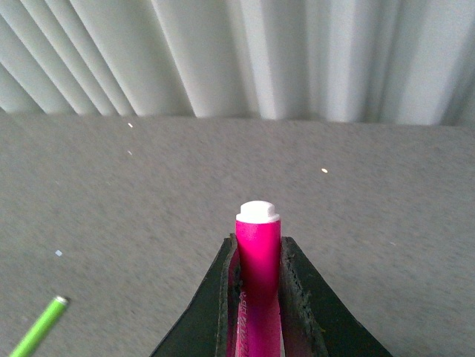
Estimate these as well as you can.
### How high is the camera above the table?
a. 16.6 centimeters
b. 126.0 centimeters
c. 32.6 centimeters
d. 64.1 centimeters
c

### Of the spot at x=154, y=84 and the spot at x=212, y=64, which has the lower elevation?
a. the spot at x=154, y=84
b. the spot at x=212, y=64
a

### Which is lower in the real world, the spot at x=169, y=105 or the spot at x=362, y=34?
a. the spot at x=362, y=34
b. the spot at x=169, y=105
b

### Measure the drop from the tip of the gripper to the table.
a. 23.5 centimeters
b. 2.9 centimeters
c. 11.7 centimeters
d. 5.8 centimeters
a

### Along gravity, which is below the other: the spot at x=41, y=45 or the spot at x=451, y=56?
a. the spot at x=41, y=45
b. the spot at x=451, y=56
b

